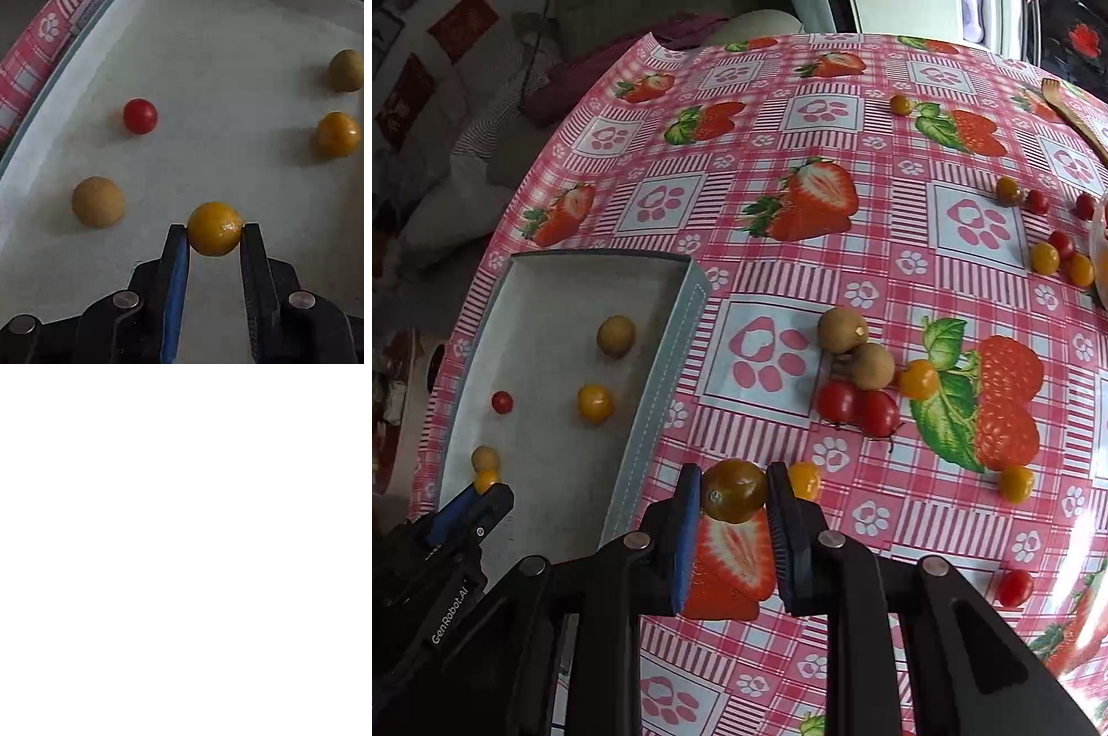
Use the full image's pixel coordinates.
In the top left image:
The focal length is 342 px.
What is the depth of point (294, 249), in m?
0.17
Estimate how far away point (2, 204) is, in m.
0.16
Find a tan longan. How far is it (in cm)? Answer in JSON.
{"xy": [99, 202], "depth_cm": 15.7}
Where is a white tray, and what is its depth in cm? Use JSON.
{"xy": [267, 1], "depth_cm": 23.5}
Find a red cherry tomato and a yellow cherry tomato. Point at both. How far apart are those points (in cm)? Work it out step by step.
Red cherry tomato: at (140, 115), depth ≈ 18.1 cm
Yellow cherry tomato: at (215, 228), depth ≈ 11.6 cm
Offset in the image plane ≈ 6.0 cm
Depth offset = 18.1 - 11.6 = 6.5 cm
Straight-line distance = sqrt(offset in the image plane^2 + depth offset^2) = sqrt(6.0^2 + 6.5^2) = 8.8 cm
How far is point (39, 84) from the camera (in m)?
0.20
